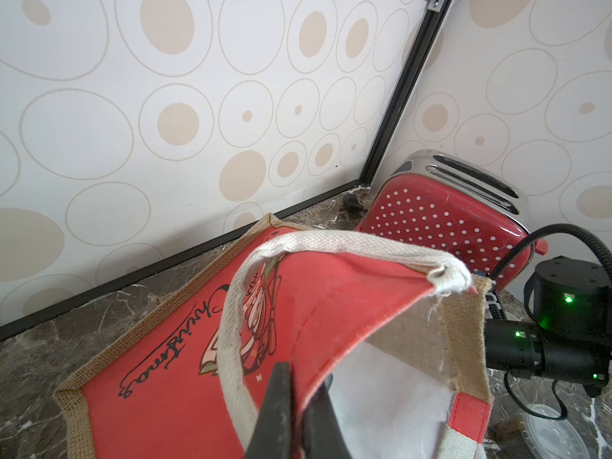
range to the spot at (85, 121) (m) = 0.281
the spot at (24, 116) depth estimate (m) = 0.246
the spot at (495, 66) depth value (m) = 0.529
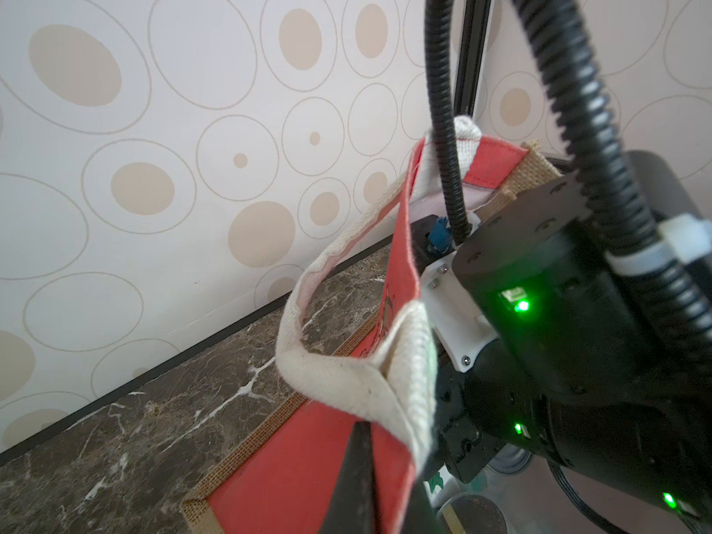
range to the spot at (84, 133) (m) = 0.310
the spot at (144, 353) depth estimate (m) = 0.444
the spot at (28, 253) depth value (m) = 0.329
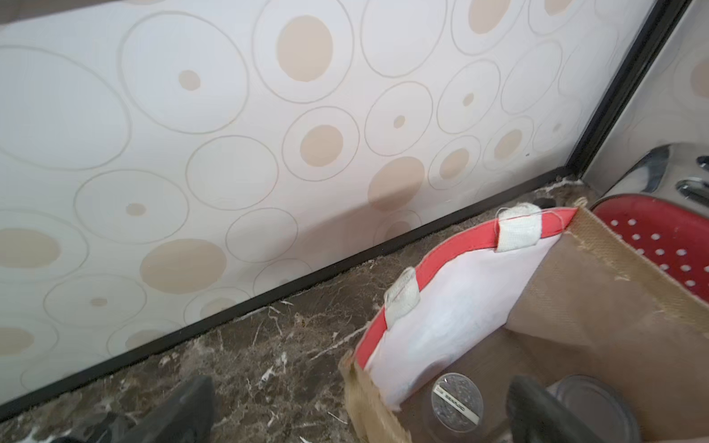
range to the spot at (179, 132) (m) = 0.308
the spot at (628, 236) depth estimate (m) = 0.337
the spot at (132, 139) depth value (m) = 0.296
